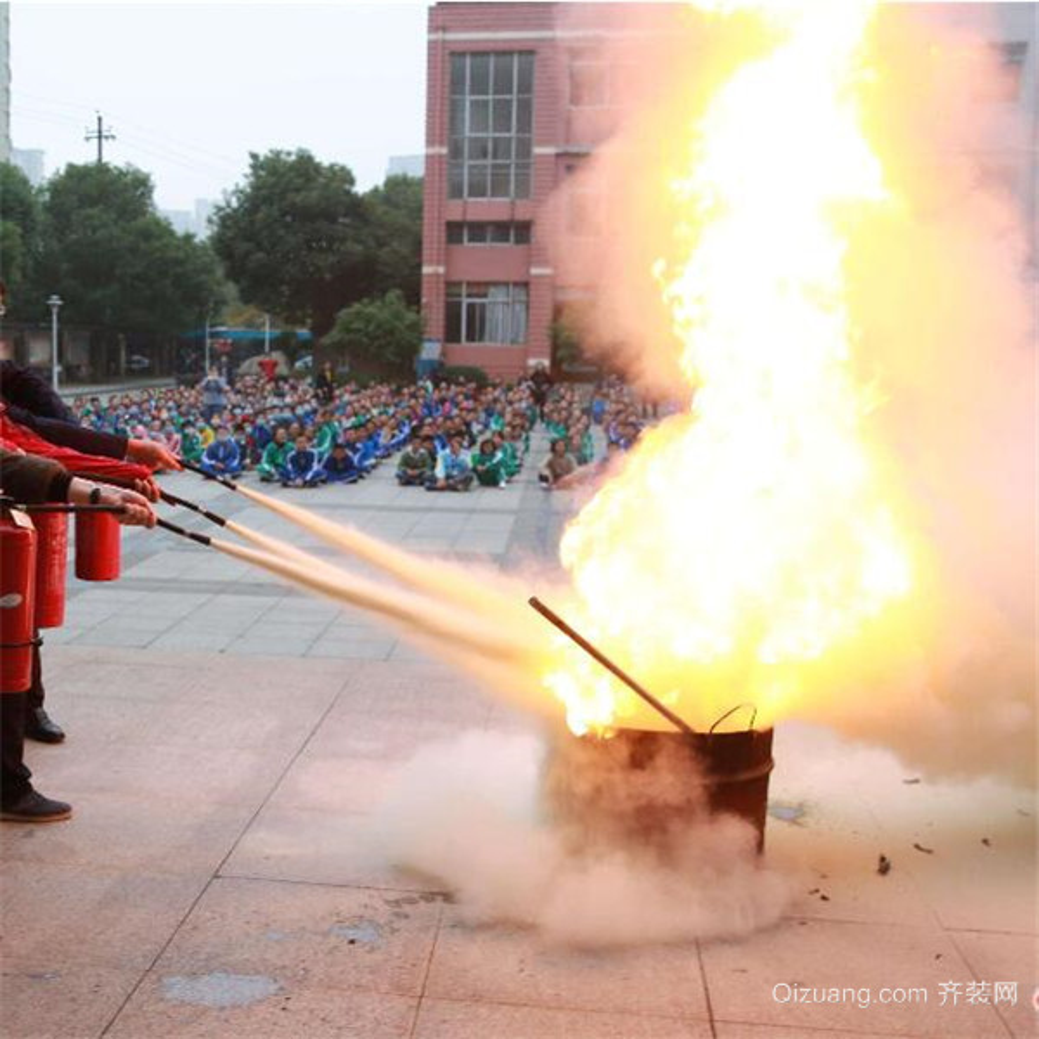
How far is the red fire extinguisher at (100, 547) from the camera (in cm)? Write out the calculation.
Endpoints: (97, 511), (97, 582)
Actual size ≈ 33.6 cm
Size in pixels = 582 - 511 = 71 px
Focal length ≈ 1100 px
Distance from the camera = focal length × actual size / size in pixels = 1100 × 33.6 / 71 = 520.6 cm
